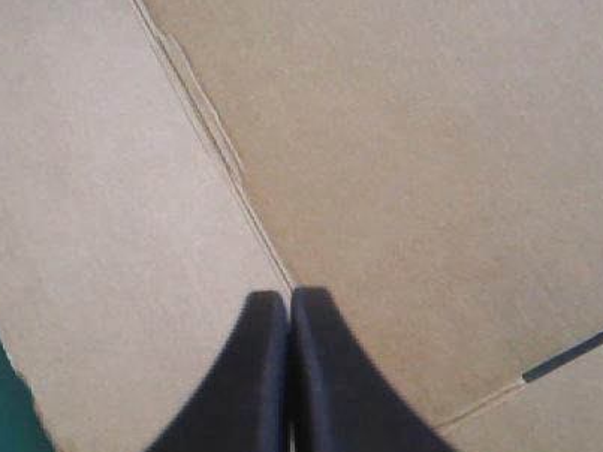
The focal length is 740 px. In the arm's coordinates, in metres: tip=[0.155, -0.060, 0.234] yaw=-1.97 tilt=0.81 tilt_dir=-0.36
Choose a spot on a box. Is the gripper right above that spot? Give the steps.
Box: at (407, 98)
Spot straight below the gripper: (314, 437)
Offset right in the image ≈ 0.049 m
Offset up in the image ≈ 0.141 m
Image right, in the arm's axes = (cos(yaw), sin(yaw)) = (cos(-1.97), sin(-1.97)) = (-0.389, -0.921)
Image up, in the arm's axes = (-sin(yaw), cos(yaw)) = (0.921, -0.389)
Move = offset right * image right + offset up * image up = 0.049 * (-0.389, -0.921) + 0.141 * (0.921, -0.389) = (0.111, -0.100) m
Target = tip + move = (0.155, -0.060) + (0.111, -0.100) = (0.266, -0.160) m
Length of the move = sqrt(0.111^2 + (-0.100)^2) = 0.149 m
Lined up (within 0.02 m)? 0.149 >= 0.02, so no
